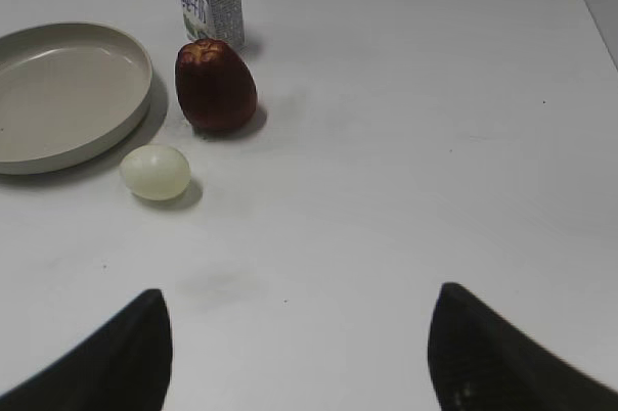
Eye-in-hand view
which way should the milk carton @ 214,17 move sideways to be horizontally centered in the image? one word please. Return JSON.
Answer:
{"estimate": "right"}
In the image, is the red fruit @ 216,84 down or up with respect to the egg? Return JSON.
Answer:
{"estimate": "up"}
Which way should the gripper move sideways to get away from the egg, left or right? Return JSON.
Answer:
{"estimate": "right"}
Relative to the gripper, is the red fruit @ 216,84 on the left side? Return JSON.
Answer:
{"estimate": true}
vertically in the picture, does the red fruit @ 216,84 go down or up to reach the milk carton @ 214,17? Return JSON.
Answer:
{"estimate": "up"}
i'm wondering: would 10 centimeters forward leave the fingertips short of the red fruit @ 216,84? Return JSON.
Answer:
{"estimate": true}
